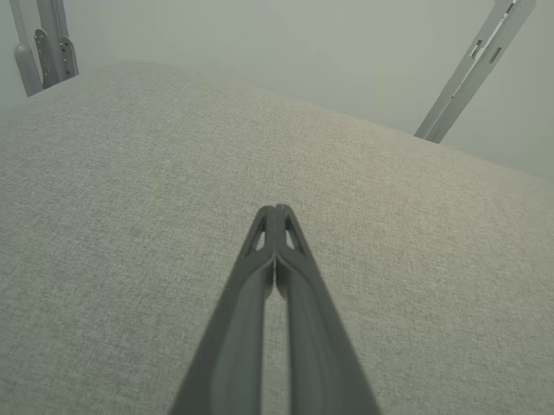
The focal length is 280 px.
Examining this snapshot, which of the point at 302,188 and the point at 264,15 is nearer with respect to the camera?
the point at 302,188

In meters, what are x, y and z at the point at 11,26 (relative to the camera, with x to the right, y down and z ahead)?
(-0.568, -0.388, 0.542)

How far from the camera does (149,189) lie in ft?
0.71

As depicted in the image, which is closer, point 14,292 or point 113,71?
point 14,292

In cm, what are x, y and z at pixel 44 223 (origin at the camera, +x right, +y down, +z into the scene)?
(-15.2, 1.1, 17.6)

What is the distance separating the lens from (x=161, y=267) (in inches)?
6.92

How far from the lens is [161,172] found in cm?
23.2

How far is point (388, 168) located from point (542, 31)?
0.61 meters

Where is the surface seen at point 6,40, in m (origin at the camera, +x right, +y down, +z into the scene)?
(-0.575, -0.357, 0.541)

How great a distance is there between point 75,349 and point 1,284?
0.195 feet

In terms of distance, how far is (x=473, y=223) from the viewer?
11.15 inches

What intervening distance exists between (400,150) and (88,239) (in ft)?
1.17

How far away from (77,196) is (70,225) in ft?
0.09

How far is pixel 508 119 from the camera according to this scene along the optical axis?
28.20 inches

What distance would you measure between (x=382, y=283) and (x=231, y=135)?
0.20 metres

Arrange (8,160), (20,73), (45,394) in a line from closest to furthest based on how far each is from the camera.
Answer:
(45,394) < (8,160) < (20,73)

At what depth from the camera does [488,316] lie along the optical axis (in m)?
0.21

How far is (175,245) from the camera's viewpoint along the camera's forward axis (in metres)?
0.19

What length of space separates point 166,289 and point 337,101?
2.278 feet

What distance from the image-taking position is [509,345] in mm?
197

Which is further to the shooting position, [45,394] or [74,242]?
[74,242]

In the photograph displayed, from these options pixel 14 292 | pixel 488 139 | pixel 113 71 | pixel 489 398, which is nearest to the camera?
pixel 14 292

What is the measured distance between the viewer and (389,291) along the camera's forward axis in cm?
20.3
